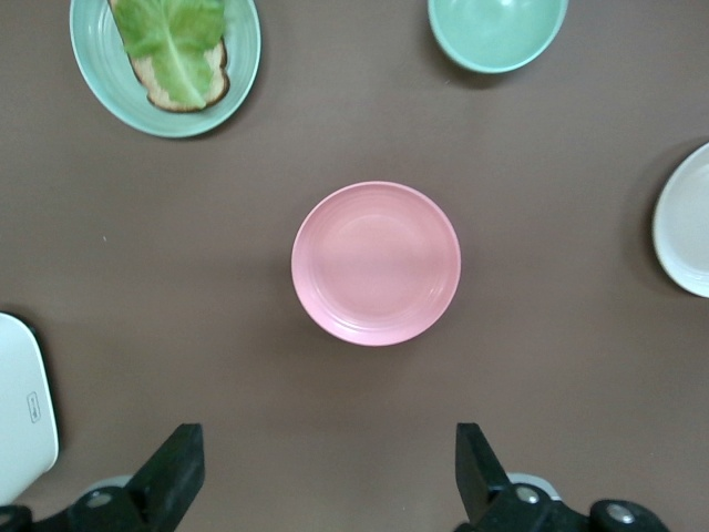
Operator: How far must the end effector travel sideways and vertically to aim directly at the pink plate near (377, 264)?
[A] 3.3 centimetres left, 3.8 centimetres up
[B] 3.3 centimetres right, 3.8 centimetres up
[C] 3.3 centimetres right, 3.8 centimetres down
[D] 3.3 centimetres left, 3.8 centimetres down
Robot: B
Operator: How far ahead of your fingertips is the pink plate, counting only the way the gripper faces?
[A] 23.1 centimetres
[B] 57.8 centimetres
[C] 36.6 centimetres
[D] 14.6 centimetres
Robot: C
